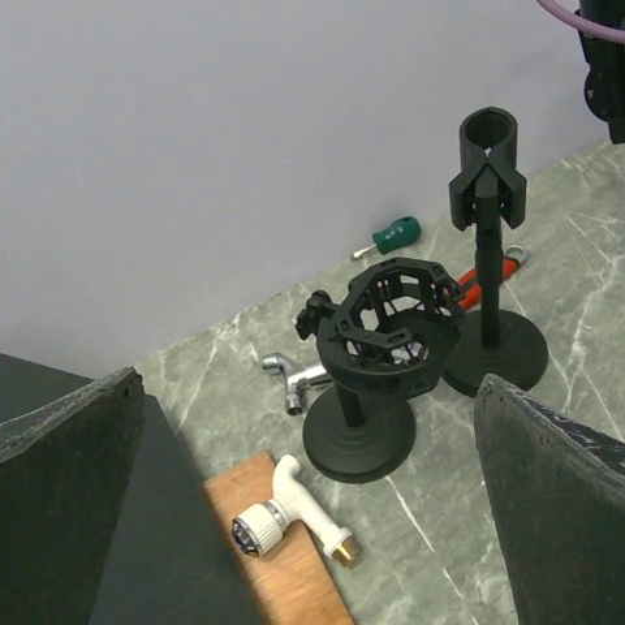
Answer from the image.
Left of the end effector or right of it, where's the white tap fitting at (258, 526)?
Left.
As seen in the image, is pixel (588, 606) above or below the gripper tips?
Below.
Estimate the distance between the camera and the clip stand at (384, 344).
34.2 cm.
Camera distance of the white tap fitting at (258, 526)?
45.4 cm.
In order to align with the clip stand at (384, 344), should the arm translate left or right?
Right.
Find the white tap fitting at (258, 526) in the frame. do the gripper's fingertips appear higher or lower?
Higher.
